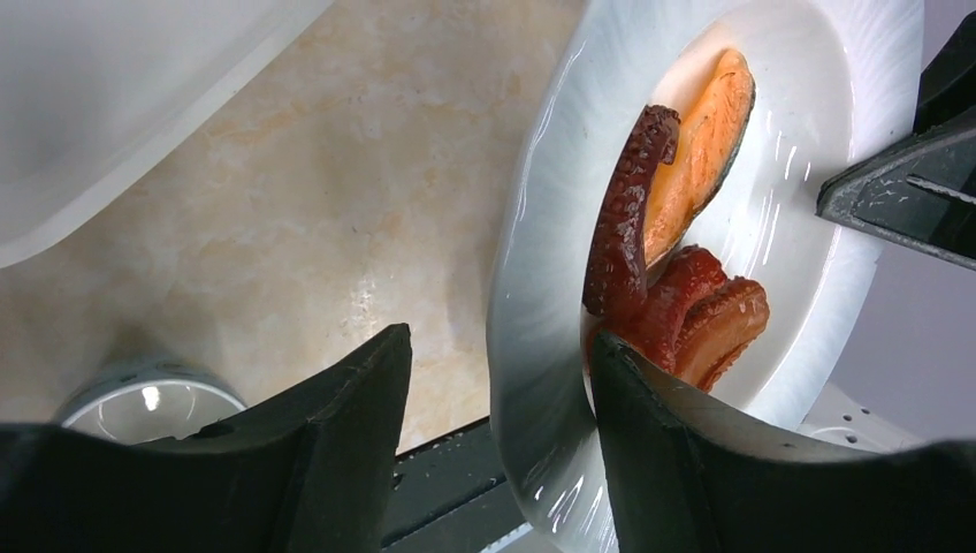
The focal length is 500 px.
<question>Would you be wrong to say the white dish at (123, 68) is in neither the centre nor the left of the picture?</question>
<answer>yes</answer>
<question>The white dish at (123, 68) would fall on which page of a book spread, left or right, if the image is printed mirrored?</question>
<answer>right</answer>
